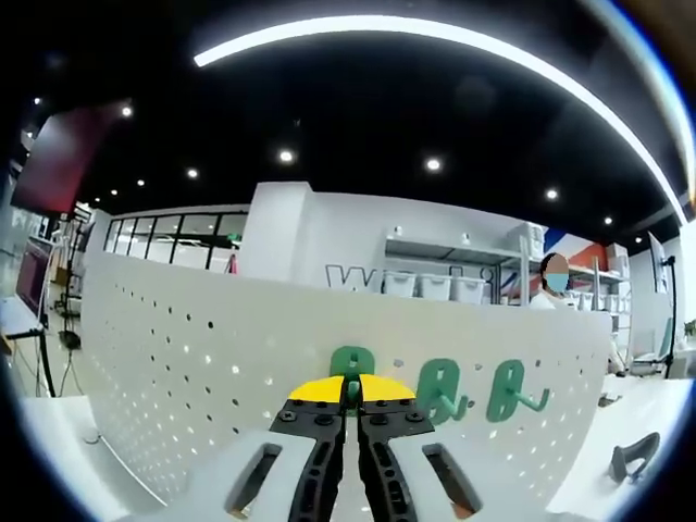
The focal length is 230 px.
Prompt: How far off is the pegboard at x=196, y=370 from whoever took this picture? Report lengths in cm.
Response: 13.3 cm

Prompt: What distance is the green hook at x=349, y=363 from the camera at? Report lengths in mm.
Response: 123 mm

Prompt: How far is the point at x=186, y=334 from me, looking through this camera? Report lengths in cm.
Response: 13.9 cm

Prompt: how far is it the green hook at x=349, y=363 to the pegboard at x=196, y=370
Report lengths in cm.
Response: 11.9 cm

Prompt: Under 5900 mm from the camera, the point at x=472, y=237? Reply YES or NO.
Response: YES

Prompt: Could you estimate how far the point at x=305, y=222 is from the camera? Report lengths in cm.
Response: 270.7 cm

